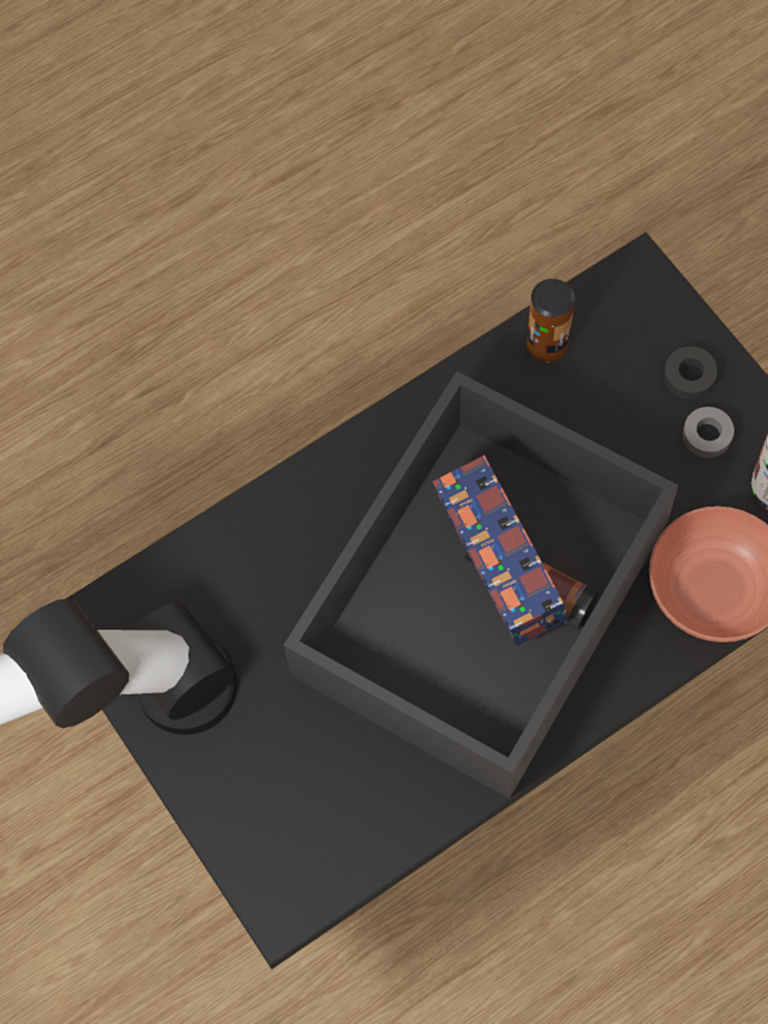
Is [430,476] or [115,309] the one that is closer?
[430,476]

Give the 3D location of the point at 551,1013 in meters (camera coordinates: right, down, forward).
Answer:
(0.245, 0.732, 2.879)

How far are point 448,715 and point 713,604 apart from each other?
349 millimetres

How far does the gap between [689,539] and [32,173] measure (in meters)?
1.554

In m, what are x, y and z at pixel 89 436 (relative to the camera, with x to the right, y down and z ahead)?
(-0.484, -0.124, 3.242)

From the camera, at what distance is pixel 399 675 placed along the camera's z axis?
93.01 inches

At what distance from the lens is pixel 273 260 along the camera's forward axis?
132.03 inches

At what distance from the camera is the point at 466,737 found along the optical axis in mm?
2212

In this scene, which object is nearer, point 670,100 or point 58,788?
point 58,788

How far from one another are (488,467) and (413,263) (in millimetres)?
1087

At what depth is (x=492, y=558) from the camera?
2.286 m

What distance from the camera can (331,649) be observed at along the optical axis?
2.377 meters

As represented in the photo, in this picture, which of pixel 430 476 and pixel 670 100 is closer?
pixel 430 476

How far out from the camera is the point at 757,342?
3271 millimetres

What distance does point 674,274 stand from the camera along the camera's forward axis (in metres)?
2.556

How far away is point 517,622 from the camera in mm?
2256

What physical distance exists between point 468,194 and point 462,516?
1.215 m
